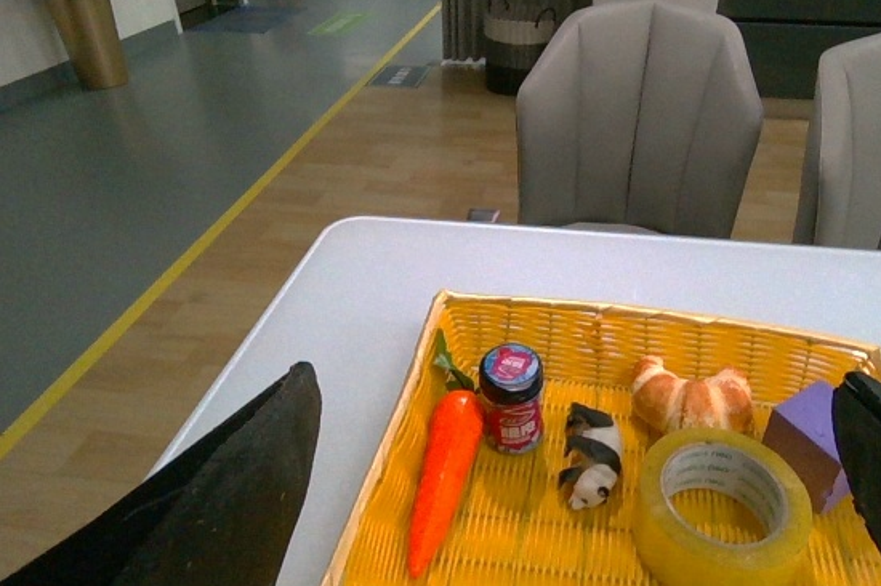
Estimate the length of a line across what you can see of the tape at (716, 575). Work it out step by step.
True span: about 10.4 cm
Opposite edges: (637, 508), (809, 535)
Span in pixels = sqrt((809 - 637)^2 + (535 - 508)^2) = 174 px
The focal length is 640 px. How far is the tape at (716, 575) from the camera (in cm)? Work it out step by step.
Depth = focal length * true span / span in pixels = 640 * 10.4 / 174 = 38.3 cm
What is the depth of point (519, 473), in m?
0.485
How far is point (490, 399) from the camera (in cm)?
46.3
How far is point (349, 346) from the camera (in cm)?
63.8
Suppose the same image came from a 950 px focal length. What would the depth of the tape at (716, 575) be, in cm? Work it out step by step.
Depth = focal length * true span / span in pixels = 950 * 10.4 / 174 = 56.8 cm
